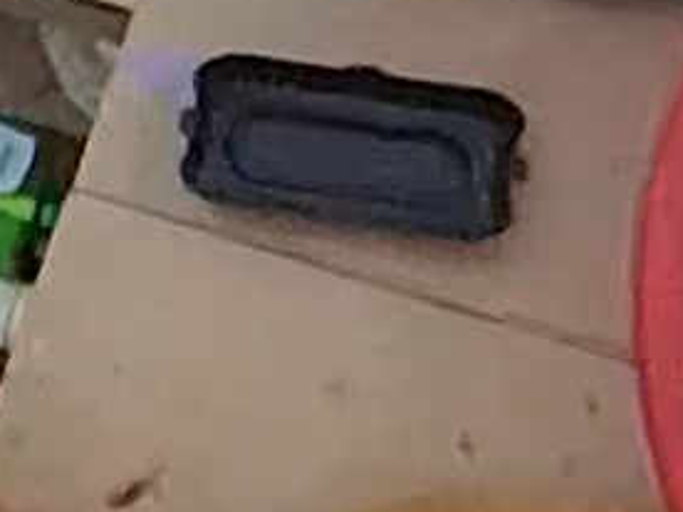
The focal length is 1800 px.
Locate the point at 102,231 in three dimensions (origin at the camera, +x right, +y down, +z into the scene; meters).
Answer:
(-0.081, -0.008, 0.609)

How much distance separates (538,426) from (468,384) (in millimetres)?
26

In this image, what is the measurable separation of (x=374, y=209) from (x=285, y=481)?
0.096 meters

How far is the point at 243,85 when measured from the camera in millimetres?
604

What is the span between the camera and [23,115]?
4.242 feet

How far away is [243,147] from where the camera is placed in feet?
1.991

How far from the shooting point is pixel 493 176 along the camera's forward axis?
0.604 metres

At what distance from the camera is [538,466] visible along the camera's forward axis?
23.69 inches

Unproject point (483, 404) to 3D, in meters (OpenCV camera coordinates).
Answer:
(0.047, 0.049, 0.604)

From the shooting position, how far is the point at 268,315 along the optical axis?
1.991 feet

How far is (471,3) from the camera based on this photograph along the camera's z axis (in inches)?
24.96

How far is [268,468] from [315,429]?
0.020 m

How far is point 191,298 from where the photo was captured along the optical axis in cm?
60.7

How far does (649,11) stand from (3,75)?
2.457 ft

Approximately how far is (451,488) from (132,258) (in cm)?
13.1

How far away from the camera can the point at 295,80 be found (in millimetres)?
603

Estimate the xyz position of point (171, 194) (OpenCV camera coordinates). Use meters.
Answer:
(-0.058, -0.021, 0.611)
